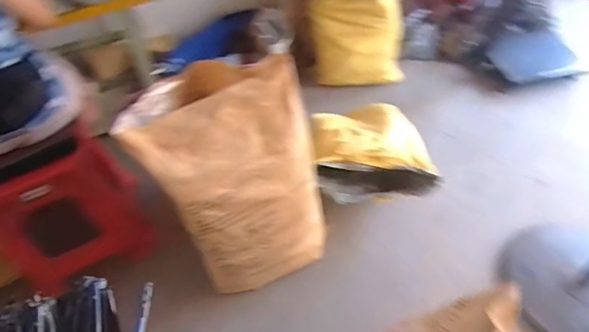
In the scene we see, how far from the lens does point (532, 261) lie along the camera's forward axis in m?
1.403

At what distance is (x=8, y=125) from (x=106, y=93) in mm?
1002

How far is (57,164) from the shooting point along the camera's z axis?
120.5cm

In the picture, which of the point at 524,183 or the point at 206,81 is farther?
the point at 524,183

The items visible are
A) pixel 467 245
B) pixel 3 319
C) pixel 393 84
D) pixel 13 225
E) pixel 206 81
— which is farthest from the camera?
pixel 393 84

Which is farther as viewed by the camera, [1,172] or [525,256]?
[525,256]

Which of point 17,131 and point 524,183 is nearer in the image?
point 17,131

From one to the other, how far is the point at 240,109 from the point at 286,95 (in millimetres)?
128

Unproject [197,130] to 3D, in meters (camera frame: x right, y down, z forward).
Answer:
(-0.240, -0.089, 1.016)

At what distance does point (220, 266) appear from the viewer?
1.250 metres

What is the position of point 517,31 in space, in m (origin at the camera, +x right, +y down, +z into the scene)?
(1.073, -0.646, 1.973)

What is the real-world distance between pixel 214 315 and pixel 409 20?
1.667m

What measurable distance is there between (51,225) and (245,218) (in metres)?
0.737

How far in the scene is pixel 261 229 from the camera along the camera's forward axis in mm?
1201

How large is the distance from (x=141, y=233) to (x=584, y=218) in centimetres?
164.9

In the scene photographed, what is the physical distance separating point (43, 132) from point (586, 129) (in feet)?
6.444

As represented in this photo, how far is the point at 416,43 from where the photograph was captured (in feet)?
7.027

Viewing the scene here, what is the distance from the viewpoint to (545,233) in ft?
4.826

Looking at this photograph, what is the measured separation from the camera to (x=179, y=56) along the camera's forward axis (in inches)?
78.22

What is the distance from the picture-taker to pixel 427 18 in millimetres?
2091

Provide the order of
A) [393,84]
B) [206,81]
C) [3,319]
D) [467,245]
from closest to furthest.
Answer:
1. [3,319]
2. [206,81]
3. [467,245]
4. [393,84]

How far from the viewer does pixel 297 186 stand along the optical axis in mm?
1202

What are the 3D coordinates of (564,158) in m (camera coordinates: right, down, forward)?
(1.036, -0.030, 1.584)
